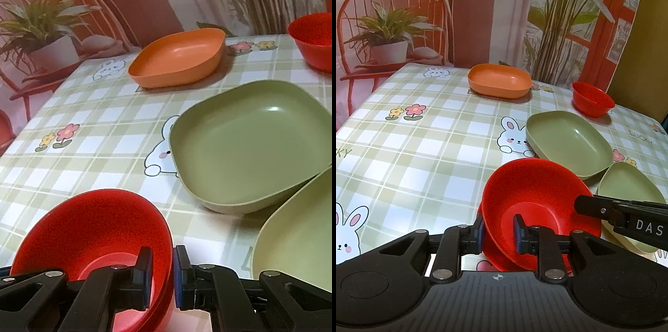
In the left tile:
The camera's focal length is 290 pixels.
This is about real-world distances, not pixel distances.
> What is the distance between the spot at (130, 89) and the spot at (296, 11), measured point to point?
Around 329 millimeters, point to point.
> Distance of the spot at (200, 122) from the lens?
The camera is 313 millimeters from the spot at (200, 122).
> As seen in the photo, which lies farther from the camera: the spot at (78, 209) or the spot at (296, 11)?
My answer is the spot at (296, 11).
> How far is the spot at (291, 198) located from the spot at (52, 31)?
My estimate is 656 millimeters.
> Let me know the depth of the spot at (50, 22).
Roughly 601 millimeters.
